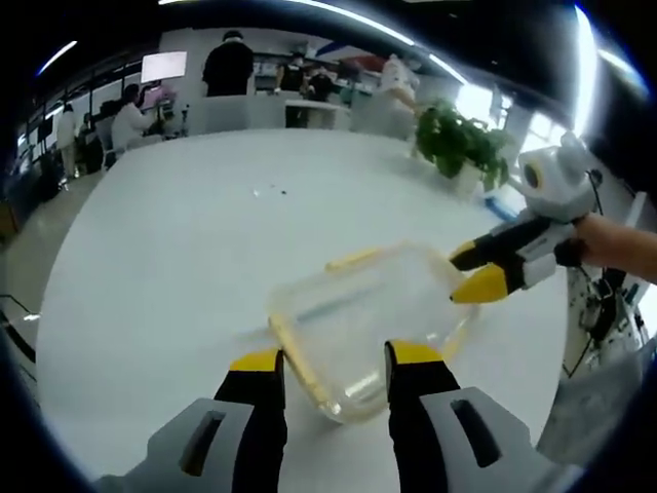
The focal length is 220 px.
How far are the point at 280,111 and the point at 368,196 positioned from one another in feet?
2.273

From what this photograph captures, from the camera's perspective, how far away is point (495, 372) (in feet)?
0.610

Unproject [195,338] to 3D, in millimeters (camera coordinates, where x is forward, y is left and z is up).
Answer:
(173, 140, -90)

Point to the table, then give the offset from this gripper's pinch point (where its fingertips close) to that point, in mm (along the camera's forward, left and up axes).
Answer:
(175, 236), offset (148, 245, 69)

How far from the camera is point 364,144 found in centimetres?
91.6

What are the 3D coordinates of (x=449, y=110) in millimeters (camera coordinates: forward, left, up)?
(507, -354, 429)

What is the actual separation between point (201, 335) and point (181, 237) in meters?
0.173

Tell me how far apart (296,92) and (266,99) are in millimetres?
2805

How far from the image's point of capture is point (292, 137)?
0.806m

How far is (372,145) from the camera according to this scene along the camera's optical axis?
92.7cm

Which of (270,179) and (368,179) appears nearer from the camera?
(270,179)

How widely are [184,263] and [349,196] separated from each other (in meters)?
0.340

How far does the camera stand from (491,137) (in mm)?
482

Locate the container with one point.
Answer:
(359, 318)

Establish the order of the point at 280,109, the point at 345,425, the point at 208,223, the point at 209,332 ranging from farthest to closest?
the point at 280,109 → the point at 208,223 → the point at 209,332 → the point at 345,425

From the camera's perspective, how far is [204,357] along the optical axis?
16.1cm

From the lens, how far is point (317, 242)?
1.044ft

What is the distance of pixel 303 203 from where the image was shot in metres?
0.397
